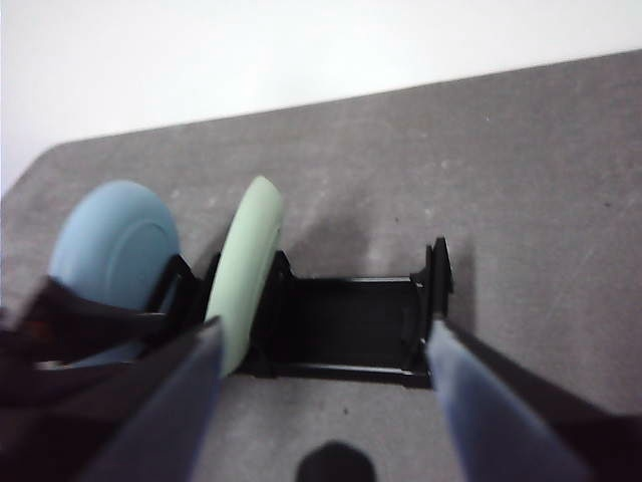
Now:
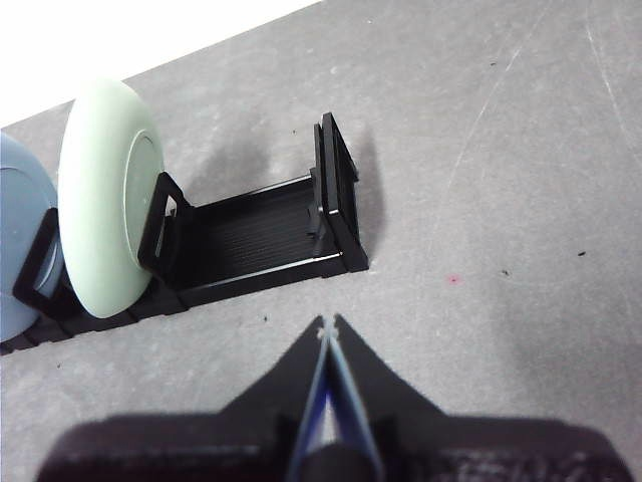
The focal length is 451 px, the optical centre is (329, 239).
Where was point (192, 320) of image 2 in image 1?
[278, 390]
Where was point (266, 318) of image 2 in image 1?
[346, 411]
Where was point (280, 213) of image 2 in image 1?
[373, 305]
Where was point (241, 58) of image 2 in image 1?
[356, 124]
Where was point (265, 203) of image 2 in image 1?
[361, 289]
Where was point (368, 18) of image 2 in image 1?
[487, 115]
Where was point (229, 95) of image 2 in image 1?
[339, 162]
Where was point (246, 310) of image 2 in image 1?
[328, 396]
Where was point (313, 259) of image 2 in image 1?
[401, 371]
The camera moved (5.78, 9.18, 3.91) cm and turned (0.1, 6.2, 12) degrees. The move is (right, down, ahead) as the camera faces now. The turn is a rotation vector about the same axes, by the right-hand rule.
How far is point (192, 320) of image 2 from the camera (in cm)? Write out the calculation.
Match in image 1: (278, 390)
Lens distortion: small
Without the rotation = (278, 390) rotated by (-0.1, -6.2, -12) degrees = (261, 406)
Shift in y = 406 − 320 = 86 px
Pixels from centre = 406 − 239 = 167 px
Depth = (focal length × move down − pixels from centre × move ahead) / shift = (451 × 9.18 − 167 × 3.91) / 86 = (4140.18 − 652.97) / 86 = 3487.21 / 86 = 40.5 cm
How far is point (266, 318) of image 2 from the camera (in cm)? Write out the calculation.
Match in image 1: (346, 411)
Lens distortion: small
Without the rotation = (346, 411) rotated by (-0.1, -6.2, -12) degrees = (333, 409)
Shift in y = 409 − 318 = 91 px
Pixels from centre = 409 − 239 = 170 px
Depth = (focal length × move down − pixels from centre × move ahead) / shift = (451 × 9.18 − 170 × 3.91) / 91 = (4140.18 − 664.7) / 91 = 3475.48 / 91 = 38.2 cm
